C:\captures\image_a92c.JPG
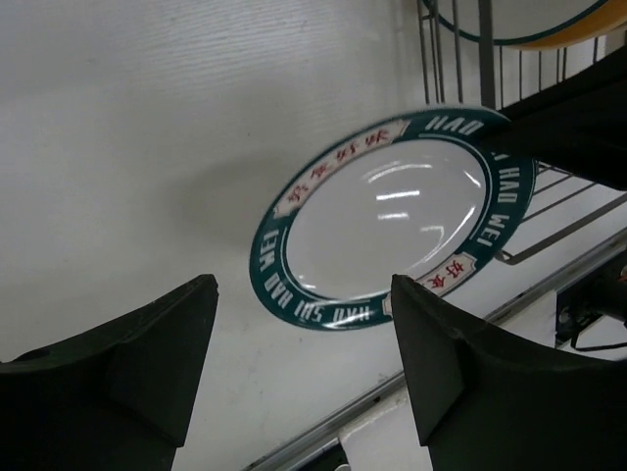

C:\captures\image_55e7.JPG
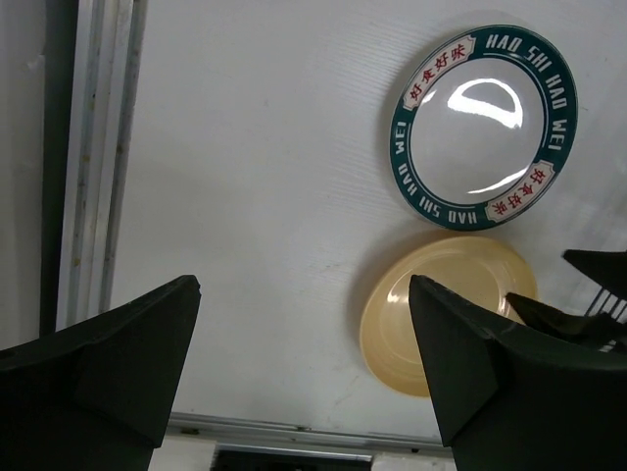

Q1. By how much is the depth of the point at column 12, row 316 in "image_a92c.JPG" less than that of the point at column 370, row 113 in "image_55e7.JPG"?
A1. 7.0 cm

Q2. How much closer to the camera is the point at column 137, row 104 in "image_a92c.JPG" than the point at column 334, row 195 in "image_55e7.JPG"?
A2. 9.7 cm

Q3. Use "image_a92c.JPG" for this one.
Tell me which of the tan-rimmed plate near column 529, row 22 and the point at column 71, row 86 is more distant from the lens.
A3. the tan-rimmed plate near column 529, row 22

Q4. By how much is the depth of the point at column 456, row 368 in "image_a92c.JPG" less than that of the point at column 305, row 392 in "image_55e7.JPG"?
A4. 35.7 cm

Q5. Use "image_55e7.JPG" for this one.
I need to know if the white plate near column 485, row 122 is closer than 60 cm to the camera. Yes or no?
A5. yes

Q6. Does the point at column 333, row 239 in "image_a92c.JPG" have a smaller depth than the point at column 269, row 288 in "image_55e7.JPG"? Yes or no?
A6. yes

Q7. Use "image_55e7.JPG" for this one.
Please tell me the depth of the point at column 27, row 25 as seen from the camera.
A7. 29.8 cm

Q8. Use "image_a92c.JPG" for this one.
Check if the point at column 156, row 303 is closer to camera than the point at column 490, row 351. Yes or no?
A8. no

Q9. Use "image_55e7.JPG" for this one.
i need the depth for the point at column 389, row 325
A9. 40.9 cm

